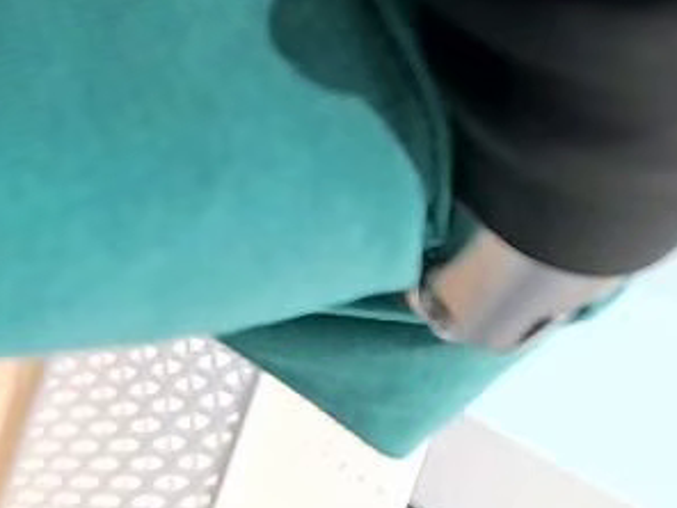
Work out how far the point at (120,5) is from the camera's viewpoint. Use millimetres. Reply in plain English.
The camera sees the point at (120,5) at a depth of 61 mm.
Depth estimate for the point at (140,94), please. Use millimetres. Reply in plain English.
Relative to the camera, the point at (140,94) sits at a depth of 63 mm.
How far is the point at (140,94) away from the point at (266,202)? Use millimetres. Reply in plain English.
The vector from the point at (140,94) to the point at (266,202) has a length of 17 mm.
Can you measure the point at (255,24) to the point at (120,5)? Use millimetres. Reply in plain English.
The vector from the point at (255,24) to the point at (120,5) has a length of 13 mm.
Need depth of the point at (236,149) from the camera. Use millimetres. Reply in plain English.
The depth of the point at (236,149) is 69 mm.
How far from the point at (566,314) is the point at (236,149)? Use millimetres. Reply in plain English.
Measured point to point, the point at (236,149) and the point at (566,314) are 51 mm apart.
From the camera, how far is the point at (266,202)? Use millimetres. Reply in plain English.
Looking through the camera, the point at (266,202) is about 72 mm away.
